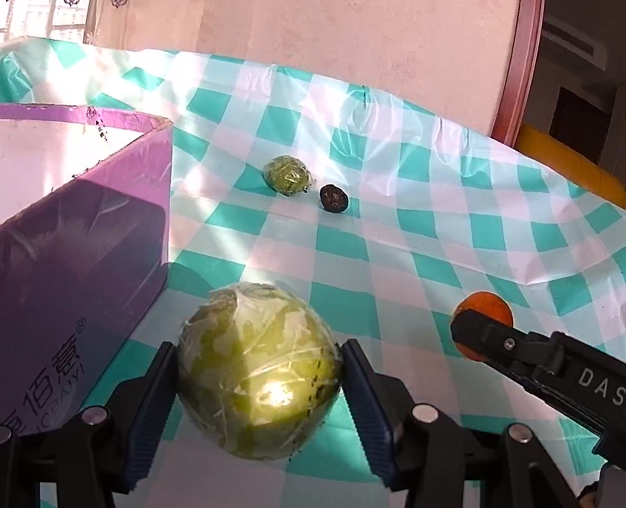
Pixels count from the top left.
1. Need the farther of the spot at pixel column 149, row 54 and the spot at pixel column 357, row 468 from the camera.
the spot at pixel column 149, row 54
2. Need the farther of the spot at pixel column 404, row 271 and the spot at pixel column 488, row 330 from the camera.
the spot at pixel column 404, row 271
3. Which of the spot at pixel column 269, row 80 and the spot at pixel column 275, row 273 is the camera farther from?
the spot at pixel column 269, row 80
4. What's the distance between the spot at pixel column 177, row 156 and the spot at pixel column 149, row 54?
around 25.7 cm
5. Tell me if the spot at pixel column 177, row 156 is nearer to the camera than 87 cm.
yes
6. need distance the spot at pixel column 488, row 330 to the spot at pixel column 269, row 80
around 47.7 cm
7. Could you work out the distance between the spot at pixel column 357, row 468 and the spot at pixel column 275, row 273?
around 17.6 cm
